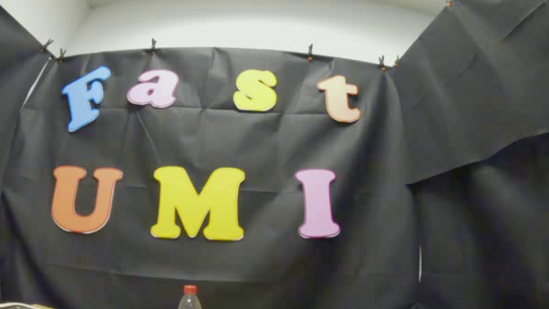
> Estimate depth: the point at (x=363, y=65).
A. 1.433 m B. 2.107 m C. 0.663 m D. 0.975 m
A
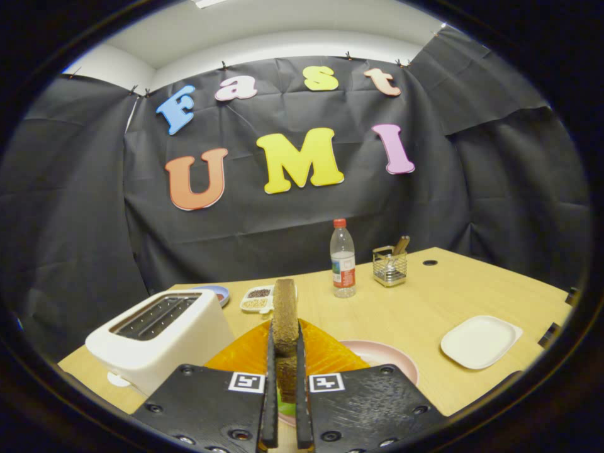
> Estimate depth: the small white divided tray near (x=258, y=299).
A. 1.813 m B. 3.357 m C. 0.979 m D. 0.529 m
D
